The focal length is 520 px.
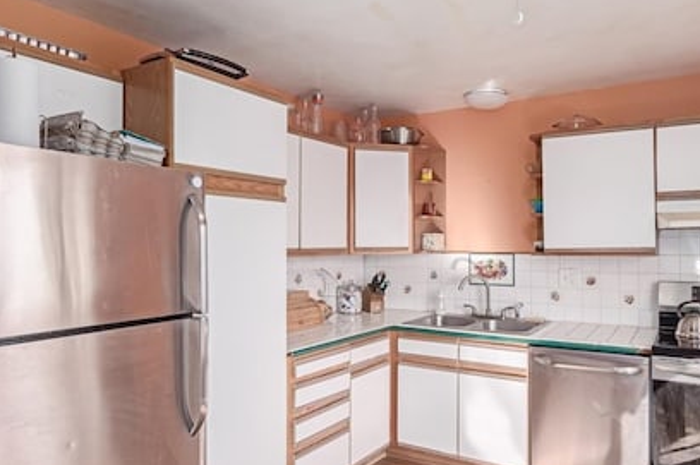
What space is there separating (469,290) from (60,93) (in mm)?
2736

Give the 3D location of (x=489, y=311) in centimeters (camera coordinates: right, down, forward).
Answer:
(100, 56, 363)

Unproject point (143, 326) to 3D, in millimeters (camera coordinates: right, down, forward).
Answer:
(-634, 292, 1725)

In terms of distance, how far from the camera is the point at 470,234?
374cm

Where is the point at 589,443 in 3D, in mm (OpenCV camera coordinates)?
(1275, 1121, 2684)

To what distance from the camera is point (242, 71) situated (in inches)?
93.4

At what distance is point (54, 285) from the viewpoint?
59.6 inches

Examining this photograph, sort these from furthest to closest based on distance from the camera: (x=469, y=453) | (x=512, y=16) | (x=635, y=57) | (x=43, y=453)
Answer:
(x=469, y=453) → (x=635, y=57) → (x=512, y=16) → (x=43, y=453)

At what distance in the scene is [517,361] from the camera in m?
2.95

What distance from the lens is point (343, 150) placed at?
141 inches

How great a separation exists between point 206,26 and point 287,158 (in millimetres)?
792

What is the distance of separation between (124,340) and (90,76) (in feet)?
3.63

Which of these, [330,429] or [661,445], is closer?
[661,445]

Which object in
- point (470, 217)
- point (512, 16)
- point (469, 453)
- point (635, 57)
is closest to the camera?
point (512, 16)

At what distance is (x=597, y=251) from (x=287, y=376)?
74.2 inches

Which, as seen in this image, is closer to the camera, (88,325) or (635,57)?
(88,325)

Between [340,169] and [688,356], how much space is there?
2297mm

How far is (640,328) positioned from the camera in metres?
3.02

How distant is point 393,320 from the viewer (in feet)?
11.8

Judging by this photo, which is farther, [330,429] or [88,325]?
[330,429]

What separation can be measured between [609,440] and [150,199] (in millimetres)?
2467

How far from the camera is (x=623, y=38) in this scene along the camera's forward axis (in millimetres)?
2395

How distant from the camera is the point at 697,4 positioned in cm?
202
